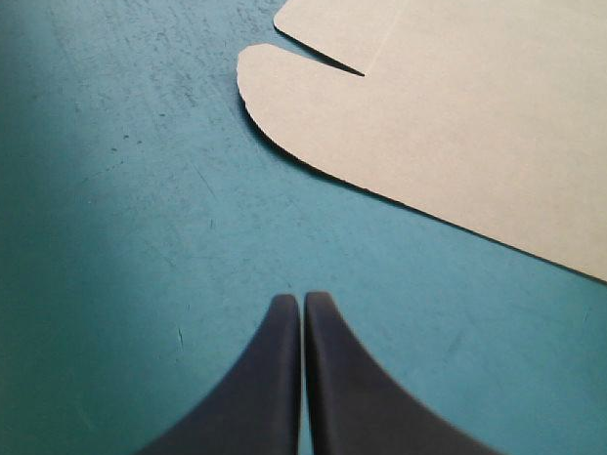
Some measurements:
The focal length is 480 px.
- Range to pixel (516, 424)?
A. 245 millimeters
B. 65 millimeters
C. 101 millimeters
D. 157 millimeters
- A. 245 millimeters
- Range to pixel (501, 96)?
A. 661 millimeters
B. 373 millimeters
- B. 373 millimeters
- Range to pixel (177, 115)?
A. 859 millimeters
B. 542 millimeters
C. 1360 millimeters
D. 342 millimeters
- D. 342 millimeters
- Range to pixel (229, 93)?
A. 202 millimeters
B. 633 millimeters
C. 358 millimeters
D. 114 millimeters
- C. 358 millimeters
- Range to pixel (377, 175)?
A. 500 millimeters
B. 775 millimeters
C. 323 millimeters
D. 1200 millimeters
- C. 323 millimeters
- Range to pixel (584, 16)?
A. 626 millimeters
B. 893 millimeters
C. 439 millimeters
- C. 439 millimeters
